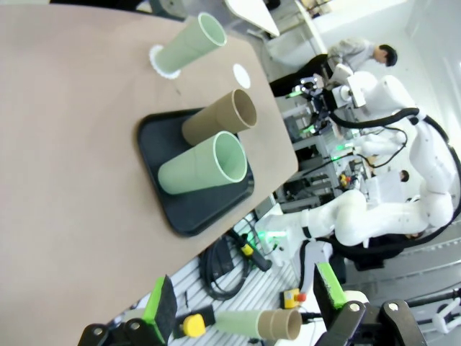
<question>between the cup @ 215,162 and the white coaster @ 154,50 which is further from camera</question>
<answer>Measured from the camera, the farther of the cup @ 215,162 and the white coaster @ 154,50 is the white coaster.</answer>
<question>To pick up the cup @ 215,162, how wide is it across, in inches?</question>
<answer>From the image, the width of the cup @ 215,162 is estimated at 2.8 in.</answer>
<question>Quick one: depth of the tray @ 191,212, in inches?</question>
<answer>The tray @ 191,212 is at a depth of 21.6 in.</answer>
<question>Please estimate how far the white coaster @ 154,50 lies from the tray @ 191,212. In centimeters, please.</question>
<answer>Taking depth into account, the white coaster @ 154,50 and the tray @ 191,212 are 39.3 cm apart.</answer>
